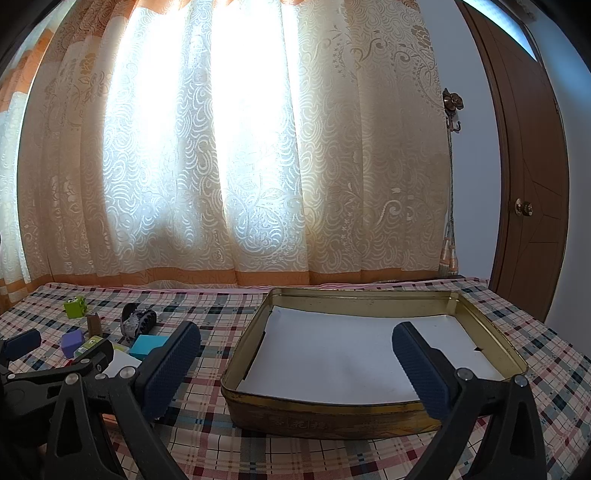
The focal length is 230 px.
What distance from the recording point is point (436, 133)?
38.7cm

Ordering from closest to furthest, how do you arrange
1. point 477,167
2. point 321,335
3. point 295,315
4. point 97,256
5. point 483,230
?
point 321,335
point 295,315
point 97,256
point 477,167
point 483,230

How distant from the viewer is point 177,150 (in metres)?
0.368

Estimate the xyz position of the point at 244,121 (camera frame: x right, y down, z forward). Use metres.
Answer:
(-0.089, -0.209, 0.364)

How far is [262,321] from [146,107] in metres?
0.458

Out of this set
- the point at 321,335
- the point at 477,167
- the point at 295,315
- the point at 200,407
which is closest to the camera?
the point at 200,407

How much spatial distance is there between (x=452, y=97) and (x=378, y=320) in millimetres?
582

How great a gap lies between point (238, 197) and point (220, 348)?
0.256 meters

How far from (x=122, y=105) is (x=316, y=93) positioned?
15.57 inches

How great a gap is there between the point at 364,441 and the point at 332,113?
466mm

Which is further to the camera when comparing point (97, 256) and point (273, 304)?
point (97, 256)

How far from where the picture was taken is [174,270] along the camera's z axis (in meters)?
0.449

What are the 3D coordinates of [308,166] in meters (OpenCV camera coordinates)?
(0.023, -0.134, 0.409)

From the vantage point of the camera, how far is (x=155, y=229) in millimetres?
434

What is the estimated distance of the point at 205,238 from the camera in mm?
411

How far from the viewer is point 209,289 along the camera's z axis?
42.3cm

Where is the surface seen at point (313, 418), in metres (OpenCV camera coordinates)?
(0.013, 0.125, 0.128)

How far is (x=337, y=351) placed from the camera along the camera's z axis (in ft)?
0.809

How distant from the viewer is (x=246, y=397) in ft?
0.438

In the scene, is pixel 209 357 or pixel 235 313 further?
pixel 235 313

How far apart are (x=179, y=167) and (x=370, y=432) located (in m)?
0.468

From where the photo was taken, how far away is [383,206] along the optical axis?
1.390 ft

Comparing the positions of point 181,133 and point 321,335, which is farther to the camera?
point 181,133
